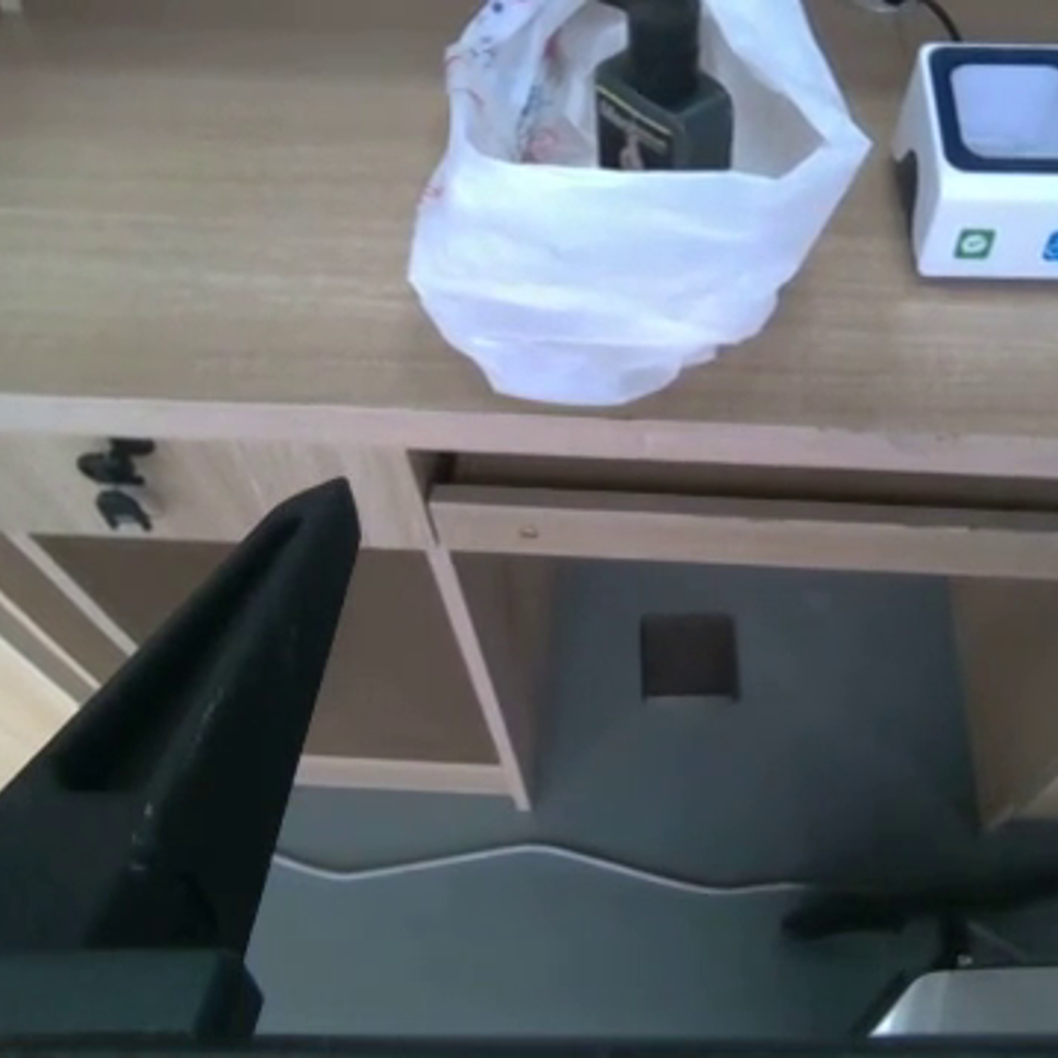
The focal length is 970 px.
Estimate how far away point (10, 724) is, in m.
0.842
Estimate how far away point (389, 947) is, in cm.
99.1
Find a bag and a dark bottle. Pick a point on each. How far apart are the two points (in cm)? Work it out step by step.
Bag: at (595, 268), depth ≈ 38.6 cm
Dark bottle: at (668, 113), depth ≈ 41.1 cm
Difference in the image plane ≈ 8.0 cm
Depth difference = 41.1 - 38.6 = 2.5 cm
Straight-line distance = sqrt(difference in the image plane^2 + depth difference^2) = sqrt(8.0^2 + 2.5^2) = 8.4 cm
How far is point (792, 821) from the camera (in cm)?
106.5
